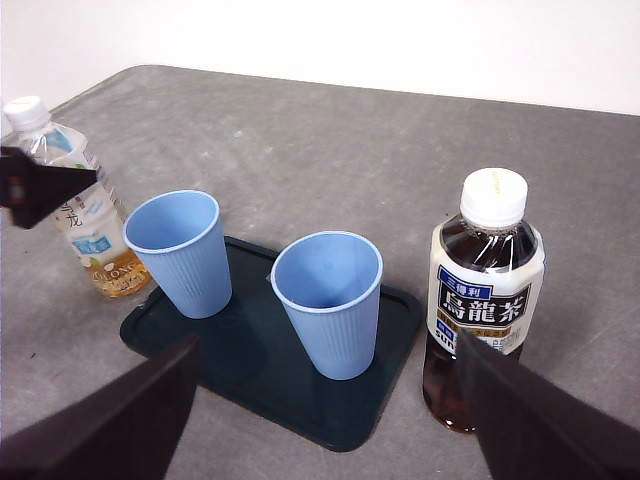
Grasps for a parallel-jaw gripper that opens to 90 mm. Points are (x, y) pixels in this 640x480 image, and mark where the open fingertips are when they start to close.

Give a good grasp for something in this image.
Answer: [[268, 311], [388, 319]]

